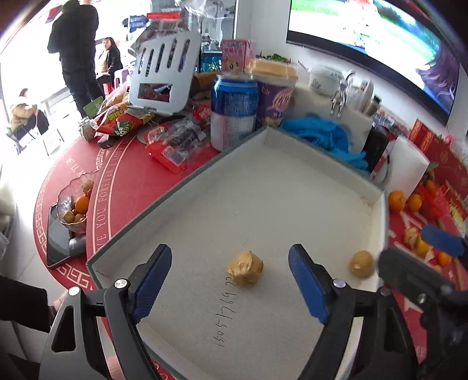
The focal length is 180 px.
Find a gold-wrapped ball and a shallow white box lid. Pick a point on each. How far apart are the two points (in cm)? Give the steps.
Gold-wrapped ball: pixel (244, 268), depth ≈ 12.1 cm
Shallow white box lid: pixel (292, 181), depth ≈ 22.2 cm
Gap in the image plane ≈ 10.1 cm
Depth gap = 22.2 − 12.1 = 10.1 cm
Total distance = √(gap in the image plane² + depth gap²) = √(10.1² + 10.1²) = 14.3 cm
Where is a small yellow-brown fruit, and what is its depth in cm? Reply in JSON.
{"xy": [362, 264], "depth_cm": 12.8}
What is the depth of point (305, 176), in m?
0.232
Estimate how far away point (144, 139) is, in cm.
24.9
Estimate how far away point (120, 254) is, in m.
0.133
